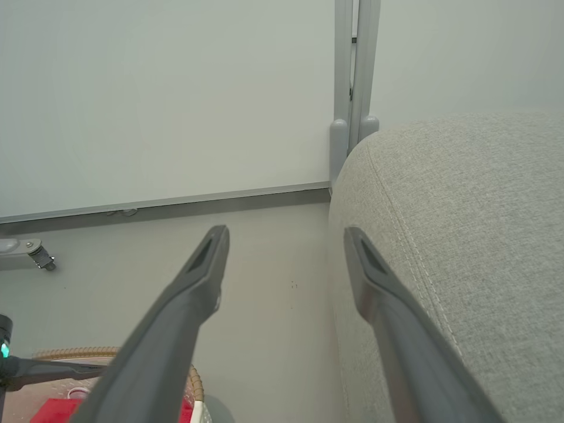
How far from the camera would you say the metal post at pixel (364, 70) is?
57.2 cm
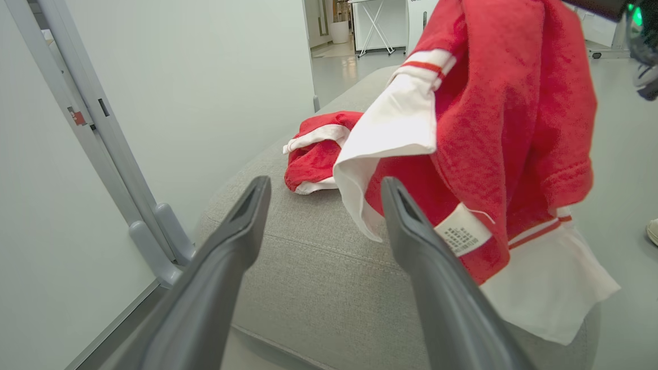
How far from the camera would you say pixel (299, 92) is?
120.8 cm
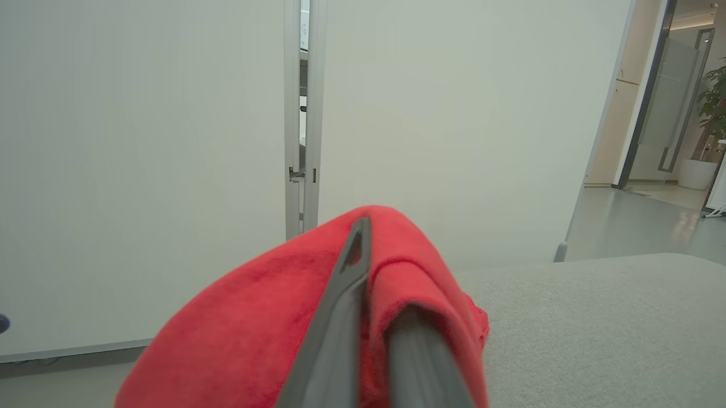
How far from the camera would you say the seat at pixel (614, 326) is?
42.8 cm
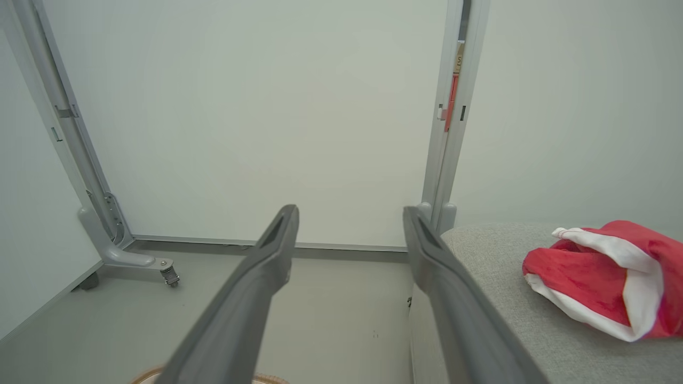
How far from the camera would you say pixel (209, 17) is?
57.7 cm
